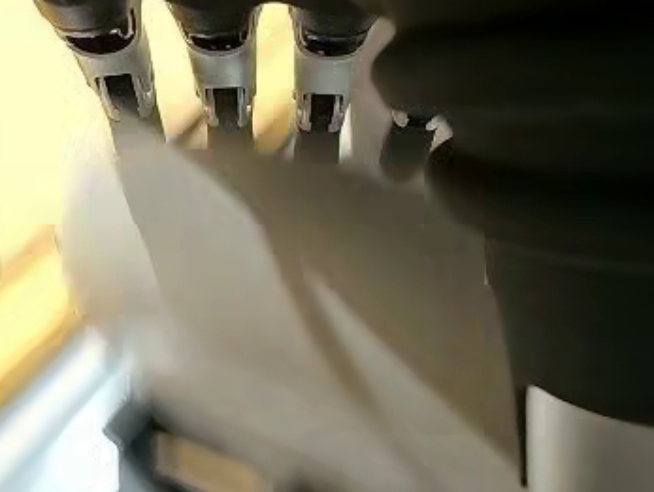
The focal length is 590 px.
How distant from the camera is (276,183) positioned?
0.439 ft

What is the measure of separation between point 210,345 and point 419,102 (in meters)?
0.114

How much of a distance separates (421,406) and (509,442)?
0.020m

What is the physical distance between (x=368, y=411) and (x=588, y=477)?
0.242ft

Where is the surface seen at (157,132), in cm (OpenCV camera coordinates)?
(-4.1, -2.7, 13.9)

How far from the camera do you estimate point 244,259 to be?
141mm

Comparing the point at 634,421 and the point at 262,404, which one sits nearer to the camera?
the point at 634,421

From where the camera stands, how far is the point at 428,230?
129 mm

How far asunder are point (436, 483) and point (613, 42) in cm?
12.6

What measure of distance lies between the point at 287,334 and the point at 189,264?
3.1cm

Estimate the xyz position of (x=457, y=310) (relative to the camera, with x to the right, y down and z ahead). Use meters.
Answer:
(0.027, 0.014, 0.127)

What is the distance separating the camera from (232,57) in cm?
12.2

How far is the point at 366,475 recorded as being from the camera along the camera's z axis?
16.0 centimetres

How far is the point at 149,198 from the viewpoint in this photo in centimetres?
14.1

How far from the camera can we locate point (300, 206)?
13.3cm

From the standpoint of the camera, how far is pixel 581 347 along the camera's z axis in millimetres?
65

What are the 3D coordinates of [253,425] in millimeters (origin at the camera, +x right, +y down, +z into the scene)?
(-24, 60, 190)

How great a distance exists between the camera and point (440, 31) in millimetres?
57

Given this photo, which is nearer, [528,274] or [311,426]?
[528,274]

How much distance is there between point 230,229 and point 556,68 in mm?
97

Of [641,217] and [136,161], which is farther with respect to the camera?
[136,161]
